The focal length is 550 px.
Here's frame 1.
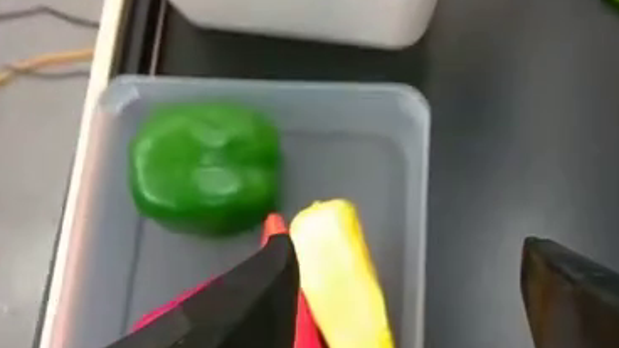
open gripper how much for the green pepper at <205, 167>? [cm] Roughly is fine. 8 centimeters.
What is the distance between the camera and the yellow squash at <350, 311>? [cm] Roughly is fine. 27 centimeters.
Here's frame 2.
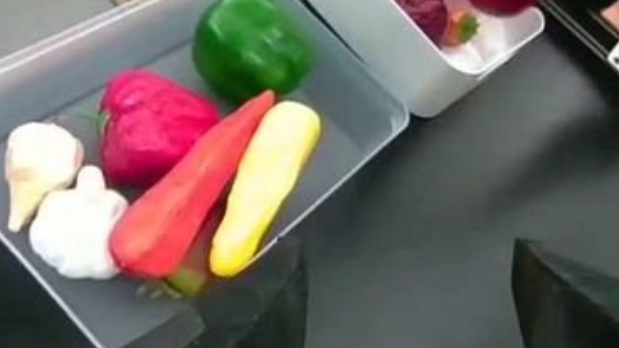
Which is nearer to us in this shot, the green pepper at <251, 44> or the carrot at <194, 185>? The carrot.
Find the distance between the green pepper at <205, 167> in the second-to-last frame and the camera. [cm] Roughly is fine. 28 centimeters.
